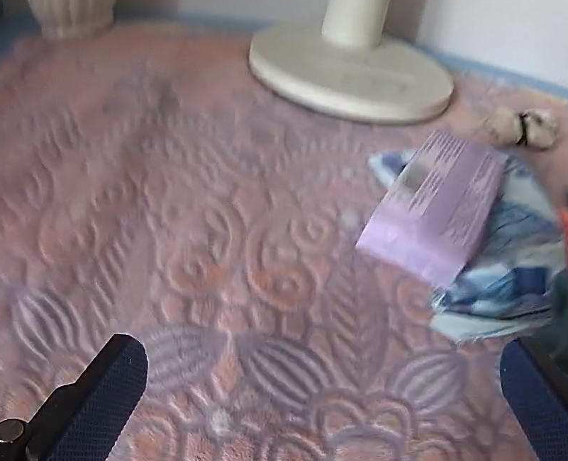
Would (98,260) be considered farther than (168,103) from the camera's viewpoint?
No

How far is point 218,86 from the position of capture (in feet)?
0.90

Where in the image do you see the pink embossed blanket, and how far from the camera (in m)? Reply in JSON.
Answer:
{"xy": [184, 238], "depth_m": 0.189}

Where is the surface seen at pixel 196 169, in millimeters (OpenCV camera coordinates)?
(-45, -31, 219)

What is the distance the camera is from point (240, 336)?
162mm

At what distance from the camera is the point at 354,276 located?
0.19 m

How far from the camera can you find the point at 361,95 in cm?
26.3

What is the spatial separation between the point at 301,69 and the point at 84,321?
0.685 ft

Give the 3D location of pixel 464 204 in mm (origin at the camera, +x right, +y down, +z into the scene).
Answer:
(72, -10, 164)

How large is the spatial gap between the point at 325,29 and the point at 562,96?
0.27 meters

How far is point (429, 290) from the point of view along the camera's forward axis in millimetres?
186

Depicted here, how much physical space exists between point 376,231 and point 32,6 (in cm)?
36.6

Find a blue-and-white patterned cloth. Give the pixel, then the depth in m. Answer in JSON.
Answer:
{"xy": [496, 288], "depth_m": 0.152}

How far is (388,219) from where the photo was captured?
0.16 m

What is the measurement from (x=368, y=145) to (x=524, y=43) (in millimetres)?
285

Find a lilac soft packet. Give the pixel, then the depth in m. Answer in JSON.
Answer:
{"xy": [432, 203], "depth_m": 0.162}

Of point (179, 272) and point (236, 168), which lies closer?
point (179, 272)

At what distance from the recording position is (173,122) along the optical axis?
242mm

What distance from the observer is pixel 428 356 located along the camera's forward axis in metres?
0.16

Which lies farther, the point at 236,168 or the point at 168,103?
the point at 168,103
